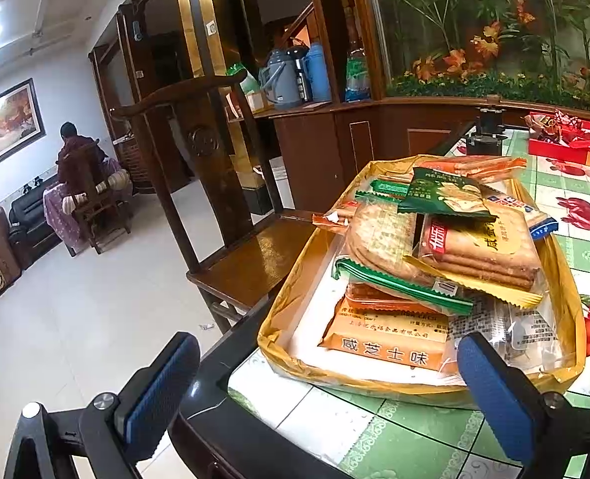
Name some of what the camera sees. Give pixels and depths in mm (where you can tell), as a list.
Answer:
- green cracker bag (445,196): 153 mm
- biscuit pack (480,253): 129 mm
- yellow tray (281,348)
- orange pack (381,343): 174 mm

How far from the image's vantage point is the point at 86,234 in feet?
8.470

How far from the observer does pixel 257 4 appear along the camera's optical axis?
69.71 inches

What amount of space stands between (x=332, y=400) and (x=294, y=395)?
0.081 ft

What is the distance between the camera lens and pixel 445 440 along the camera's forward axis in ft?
0.408

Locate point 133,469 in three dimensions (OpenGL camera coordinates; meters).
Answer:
(-0.037, -0.049, -0.046)

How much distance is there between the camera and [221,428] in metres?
0.163

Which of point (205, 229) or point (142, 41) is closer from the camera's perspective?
point (205, 229)

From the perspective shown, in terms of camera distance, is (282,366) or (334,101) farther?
(334,101)

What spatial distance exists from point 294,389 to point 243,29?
7.687 feet

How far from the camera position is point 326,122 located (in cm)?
148.3

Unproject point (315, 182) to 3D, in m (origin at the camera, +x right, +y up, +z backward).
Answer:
(0.114, 0.333, -1.749)

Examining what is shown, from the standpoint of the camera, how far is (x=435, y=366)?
161mm

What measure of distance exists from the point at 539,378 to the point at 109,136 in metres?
5.202

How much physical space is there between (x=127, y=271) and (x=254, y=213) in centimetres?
110.7

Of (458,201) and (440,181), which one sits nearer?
(458,201)

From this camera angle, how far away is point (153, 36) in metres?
2.972

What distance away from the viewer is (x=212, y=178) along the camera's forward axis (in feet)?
2.804
